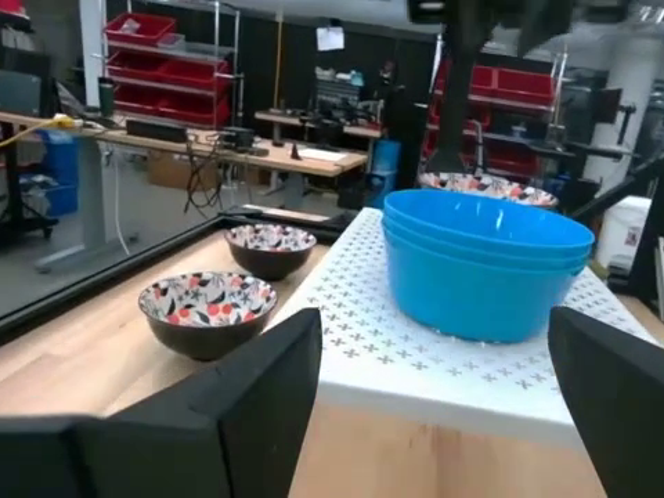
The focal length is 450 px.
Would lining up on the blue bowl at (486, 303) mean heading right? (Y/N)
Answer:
Y.
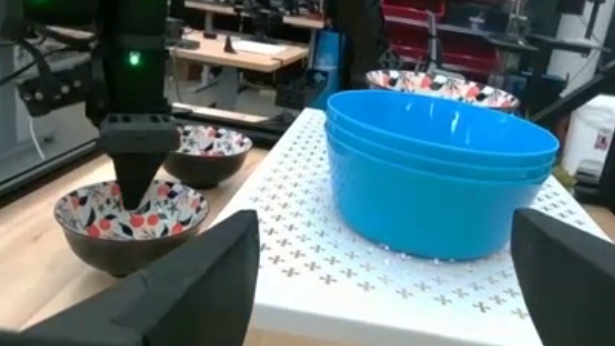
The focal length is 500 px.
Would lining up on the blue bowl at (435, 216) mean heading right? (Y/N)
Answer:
Y.
